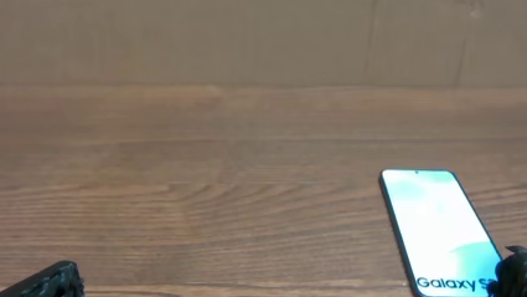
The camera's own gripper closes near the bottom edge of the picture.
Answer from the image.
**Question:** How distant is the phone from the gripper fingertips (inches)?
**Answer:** Around 10.6 inches to the phone.

